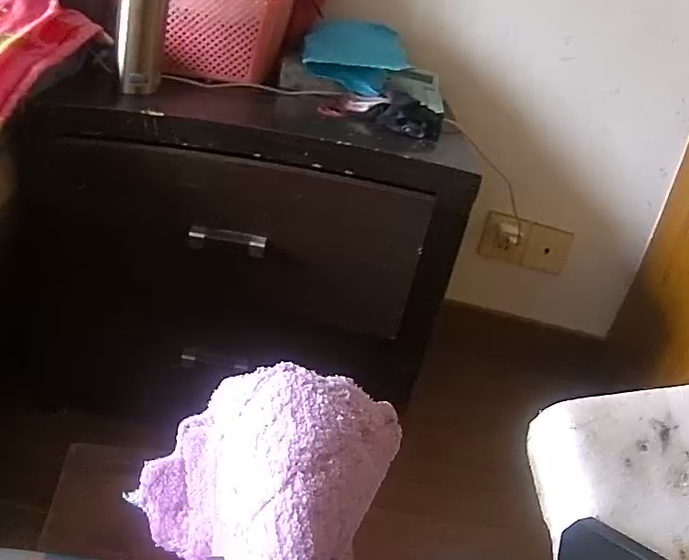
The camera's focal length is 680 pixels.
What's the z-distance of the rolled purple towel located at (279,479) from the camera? 13.0 centimetres.
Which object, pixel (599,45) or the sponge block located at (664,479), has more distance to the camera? Pixel (599,45).
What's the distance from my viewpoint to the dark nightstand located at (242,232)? 79.8 centimetres.
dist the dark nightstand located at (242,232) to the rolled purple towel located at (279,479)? 68.3 centimetres.
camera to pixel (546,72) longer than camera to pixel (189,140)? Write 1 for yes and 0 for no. 1
